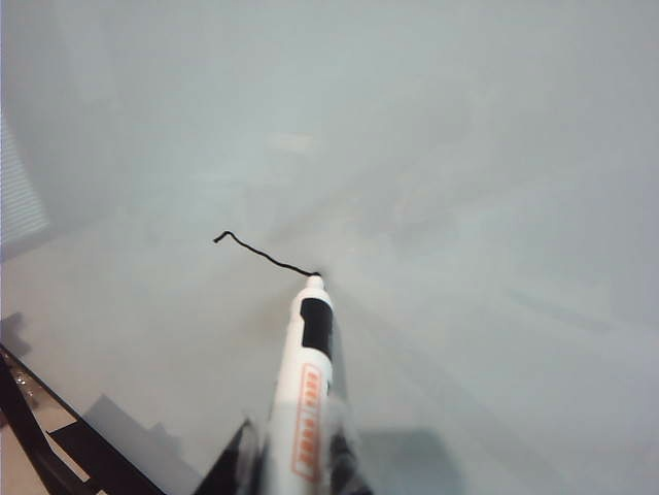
How far back from the lens is the point at 46,466? (in cm) Digits only.

94.6

How far back from the lens is the point at 122,452? (in cm) Digits only.

52.7

How far back from the lens is the point at 82,444? (in cm) Digits only.

55.1

